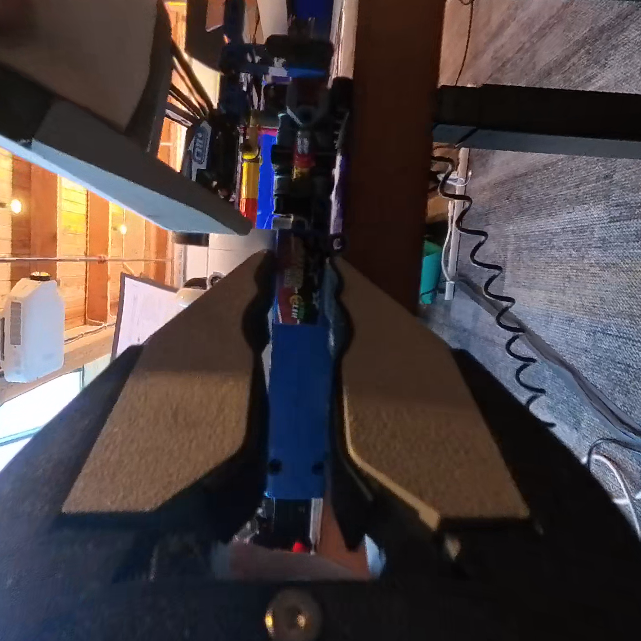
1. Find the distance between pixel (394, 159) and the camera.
169 millimetres
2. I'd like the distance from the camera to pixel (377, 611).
52 millimetres
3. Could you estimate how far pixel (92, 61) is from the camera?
116 millimetres
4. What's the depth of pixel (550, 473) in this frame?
72 millimetres
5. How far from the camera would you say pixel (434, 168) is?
2109 millimetres
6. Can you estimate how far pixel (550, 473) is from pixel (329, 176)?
119 millimetres
